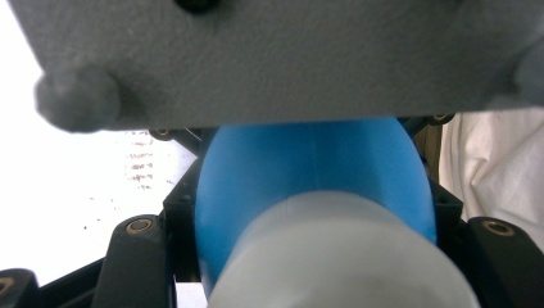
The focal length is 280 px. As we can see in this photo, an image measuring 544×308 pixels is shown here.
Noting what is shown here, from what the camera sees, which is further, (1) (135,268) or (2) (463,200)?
(2) (463,200)

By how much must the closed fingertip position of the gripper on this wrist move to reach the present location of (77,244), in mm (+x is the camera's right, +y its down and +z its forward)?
(-215, 88, 178)

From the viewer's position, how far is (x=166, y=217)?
91 millimetres

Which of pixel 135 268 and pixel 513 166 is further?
pixel 513 166

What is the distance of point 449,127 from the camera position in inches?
13.46

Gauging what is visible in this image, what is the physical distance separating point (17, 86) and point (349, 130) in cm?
35.3

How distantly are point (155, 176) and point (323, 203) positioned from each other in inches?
10.03

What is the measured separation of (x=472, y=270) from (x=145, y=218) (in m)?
0.097

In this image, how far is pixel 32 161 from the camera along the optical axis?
0.287 metres

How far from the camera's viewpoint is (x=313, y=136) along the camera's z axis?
0.080 metres

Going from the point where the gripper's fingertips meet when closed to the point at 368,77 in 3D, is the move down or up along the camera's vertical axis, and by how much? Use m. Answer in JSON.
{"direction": "up", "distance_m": 0.021}

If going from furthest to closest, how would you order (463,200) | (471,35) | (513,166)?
(463,200) → (513,166) → (471,35)

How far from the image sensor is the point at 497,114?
0.308 metres

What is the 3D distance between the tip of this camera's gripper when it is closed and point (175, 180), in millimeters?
205

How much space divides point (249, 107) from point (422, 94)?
0.032 meters

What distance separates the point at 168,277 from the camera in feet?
0.221

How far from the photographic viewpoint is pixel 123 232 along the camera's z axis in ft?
0.269

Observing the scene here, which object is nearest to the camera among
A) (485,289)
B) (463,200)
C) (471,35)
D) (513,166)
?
(471,35)

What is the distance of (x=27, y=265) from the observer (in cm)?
29.4

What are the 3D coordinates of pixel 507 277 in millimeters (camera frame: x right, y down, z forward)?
(55, 29, 64)

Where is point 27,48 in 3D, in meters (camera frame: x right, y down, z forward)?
(-0.249, -0.108, 0.281)

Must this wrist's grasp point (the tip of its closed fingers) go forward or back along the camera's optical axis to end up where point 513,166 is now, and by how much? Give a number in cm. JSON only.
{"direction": "forward", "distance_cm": 16.7}

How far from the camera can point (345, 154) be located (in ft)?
0.261

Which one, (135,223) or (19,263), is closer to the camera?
(135,223)

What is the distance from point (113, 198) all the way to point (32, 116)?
0.118 m

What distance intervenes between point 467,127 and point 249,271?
354 mm

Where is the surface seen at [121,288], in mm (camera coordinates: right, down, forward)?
(-34, 30, 63)
